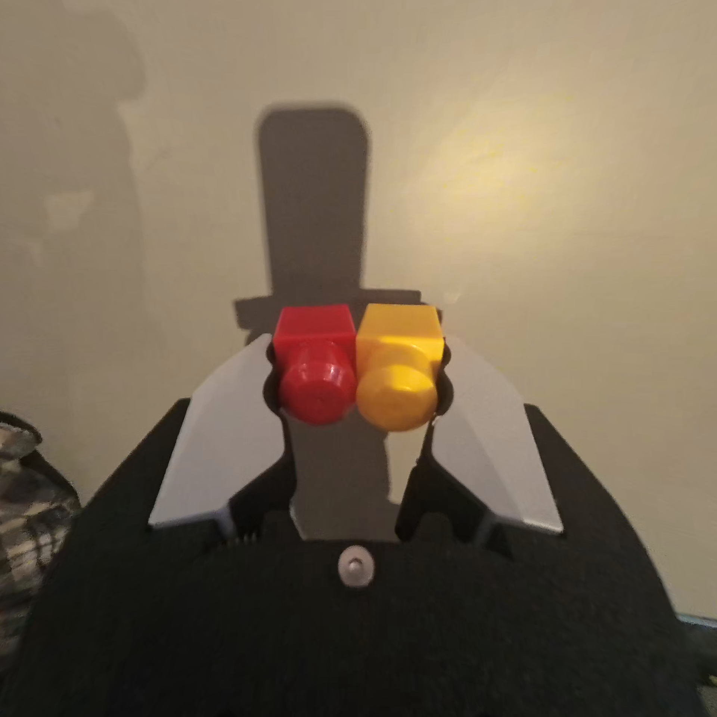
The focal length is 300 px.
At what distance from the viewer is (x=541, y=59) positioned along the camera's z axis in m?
0.11

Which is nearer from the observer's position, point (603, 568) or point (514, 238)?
point (603, 568)

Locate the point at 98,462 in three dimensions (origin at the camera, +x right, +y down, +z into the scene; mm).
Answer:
(-235, 94, 271)

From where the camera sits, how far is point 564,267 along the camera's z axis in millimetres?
143

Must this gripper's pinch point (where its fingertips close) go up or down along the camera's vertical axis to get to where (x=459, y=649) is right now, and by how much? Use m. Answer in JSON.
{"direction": "down", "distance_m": 0.049}

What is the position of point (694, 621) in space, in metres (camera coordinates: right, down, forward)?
(0.315, 0.247, 0.282)

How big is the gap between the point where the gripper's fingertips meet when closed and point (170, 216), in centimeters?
11.6

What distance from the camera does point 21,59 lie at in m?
0.13

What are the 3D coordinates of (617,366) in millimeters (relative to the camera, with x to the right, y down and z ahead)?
(142, 5, 165)

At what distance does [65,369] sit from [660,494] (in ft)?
1.41

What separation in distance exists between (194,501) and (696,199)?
0.21 m

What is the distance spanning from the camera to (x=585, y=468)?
0.07 m

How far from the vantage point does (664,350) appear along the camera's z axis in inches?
6.19

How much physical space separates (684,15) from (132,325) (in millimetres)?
284

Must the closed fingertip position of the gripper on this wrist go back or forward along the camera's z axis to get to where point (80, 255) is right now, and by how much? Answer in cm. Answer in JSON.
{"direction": "forward", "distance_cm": 2.7}

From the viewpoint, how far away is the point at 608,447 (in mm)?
193

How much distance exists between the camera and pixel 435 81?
116 millimetres

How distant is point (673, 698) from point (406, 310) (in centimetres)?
11.3

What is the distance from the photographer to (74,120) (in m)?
0.14

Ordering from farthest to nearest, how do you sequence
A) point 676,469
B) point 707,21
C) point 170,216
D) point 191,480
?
point 676,469
point 170,216
point 707,21
point 191,480

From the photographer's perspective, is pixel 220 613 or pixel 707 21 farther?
pixel 707 21

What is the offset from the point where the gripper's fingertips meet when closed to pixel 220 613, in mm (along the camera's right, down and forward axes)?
(-20, 46, -100)

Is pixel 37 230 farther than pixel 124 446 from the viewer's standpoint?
No

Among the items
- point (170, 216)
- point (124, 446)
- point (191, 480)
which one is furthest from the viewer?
point (124, 446)

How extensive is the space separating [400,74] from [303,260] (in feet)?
0.28

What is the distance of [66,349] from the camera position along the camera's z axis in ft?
0.68

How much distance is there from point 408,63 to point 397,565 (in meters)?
0.16
